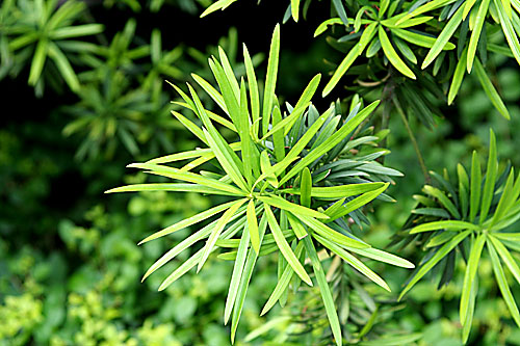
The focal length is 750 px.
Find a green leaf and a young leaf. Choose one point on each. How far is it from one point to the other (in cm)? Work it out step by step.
Green leaf: at (167, 188), depth ≈ 43.1 cm
Young leaf: at (285, 246), depth ≈ 42.4 cm
Gap in the image plane ≈ 7.5 cm
Depth gap = 43.1 − 42.4 = 0.7 cm
Straight-line distance = √(gap in the image plane² + depth gap²) = √(7.5² + 0.7²) = 7.5 cm
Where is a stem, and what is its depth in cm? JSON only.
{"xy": [413, 139], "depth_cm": 55.5}
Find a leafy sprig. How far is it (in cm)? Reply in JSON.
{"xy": [270, 185], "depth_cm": 45.1}
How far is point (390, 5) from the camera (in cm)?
50.0
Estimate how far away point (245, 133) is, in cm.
42.6
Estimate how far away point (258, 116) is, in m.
0.46
